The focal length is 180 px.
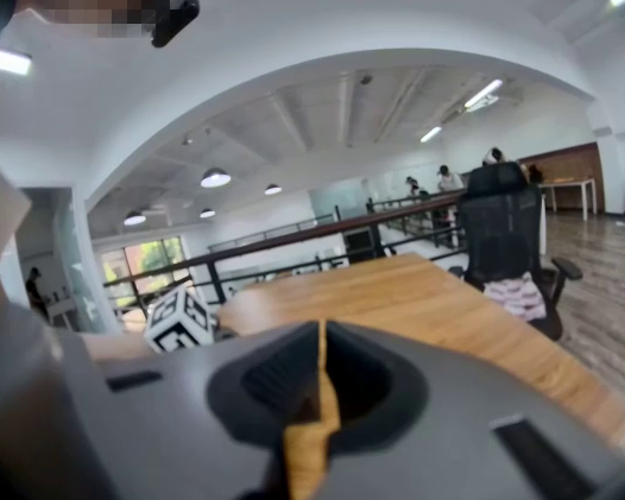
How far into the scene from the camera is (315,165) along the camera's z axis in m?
6.018

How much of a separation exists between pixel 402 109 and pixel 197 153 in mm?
5562

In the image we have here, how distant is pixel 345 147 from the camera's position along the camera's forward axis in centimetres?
575.2

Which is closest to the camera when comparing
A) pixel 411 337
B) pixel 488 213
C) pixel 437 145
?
pixel 411 337

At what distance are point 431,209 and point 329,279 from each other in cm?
82.8

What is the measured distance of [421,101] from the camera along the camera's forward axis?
315.9 cm

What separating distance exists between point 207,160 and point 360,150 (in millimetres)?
5102

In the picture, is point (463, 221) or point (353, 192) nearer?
point (463, 221)

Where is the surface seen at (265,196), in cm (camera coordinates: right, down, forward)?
(-179.1, -200.1, 646.3)

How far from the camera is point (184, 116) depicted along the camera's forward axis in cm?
106.7

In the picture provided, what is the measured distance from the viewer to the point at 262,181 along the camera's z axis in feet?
20.823

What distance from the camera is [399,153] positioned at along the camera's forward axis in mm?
5433

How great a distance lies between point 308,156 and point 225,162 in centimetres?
289.8

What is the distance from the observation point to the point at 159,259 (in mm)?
5458

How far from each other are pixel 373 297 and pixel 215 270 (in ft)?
4.130

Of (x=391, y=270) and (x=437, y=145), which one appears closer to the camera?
(x=391, y=270)

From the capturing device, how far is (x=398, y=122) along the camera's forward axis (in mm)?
4373

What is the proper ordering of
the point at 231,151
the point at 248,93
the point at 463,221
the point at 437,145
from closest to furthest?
the point at 463,221, the point at 248,93, the point at 231,151, the point at 437,145

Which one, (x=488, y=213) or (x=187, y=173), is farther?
(x=187, y=173)

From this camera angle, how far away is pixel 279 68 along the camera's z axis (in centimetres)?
87.6

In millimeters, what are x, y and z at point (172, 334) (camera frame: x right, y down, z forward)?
(-165, 103, 176)

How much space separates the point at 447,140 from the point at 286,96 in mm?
5572

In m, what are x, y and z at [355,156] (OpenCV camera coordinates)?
(1.542, -3.364, 5.763)
